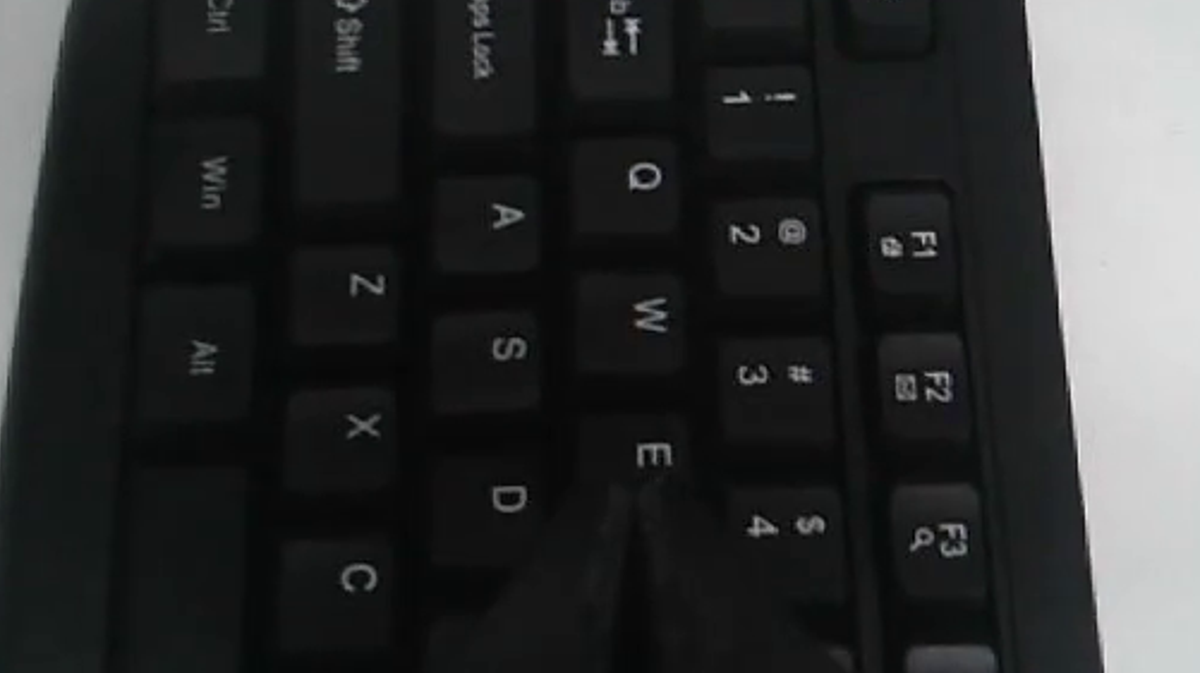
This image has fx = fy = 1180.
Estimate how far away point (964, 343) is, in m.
0.156
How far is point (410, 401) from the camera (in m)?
0.156
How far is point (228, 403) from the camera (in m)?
0.156
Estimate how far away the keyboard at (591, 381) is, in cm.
15.9
